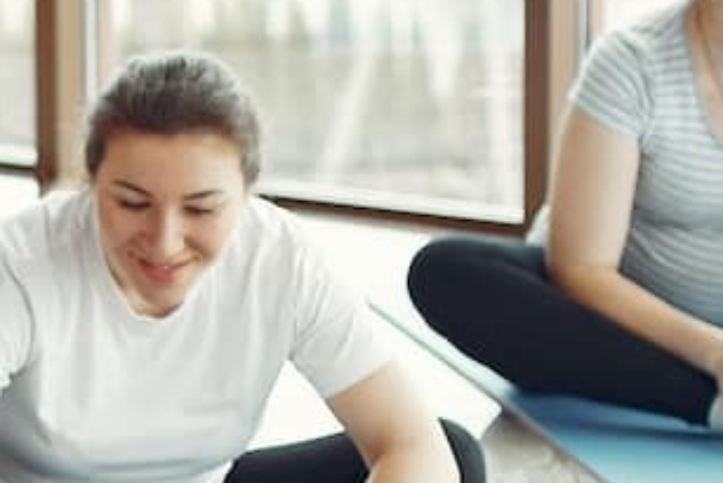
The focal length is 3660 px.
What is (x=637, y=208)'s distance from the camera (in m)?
4.94

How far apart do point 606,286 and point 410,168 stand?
2238 millimetres

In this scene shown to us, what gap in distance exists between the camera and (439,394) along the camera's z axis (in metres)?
5.19

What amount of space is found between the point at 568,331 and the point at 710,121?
1.10 ft

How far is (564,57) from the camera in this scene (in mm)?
6563

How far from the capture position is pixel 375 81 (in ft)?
23.2

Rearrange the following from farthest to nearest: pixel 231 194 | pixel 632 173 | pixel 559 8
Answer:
1. pixel 559 8
2. pixel 632 173
3. pixel 231 194

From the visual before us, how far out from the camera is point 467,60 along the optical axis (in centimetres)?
686

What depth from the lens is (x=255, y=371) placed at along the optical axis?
3536mm

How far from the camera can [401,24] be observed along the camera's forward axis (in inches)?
275

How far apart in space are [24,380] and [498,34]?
135 inches

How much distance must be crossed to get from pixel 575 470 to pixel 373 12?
2.51m

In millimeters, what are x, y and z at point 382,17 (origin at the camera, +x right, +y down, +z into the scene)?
(41, -430, 7041)

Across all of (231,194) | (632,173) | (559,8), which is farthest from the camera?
(559,8)

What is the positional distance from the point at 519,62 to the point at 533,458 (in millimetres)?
2032

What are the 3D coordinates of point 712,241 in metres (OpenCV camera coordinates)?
(0.47, 0.00, 4.89)

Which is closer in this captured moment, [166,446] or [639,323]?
[166,446]

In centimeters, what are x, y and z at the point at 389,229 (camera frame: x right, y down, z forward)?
(5, -2, 679)

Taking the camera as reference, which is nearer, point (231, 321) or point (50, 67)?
point (231, 321)

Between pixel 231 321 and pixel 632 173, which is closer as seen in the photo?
pixel 231 321

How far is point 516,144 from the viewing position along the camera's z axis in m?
6.77

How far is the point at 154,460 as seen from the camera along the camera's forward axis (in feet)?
11.5

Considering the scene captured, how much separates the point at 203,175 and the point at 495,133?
3.56 m
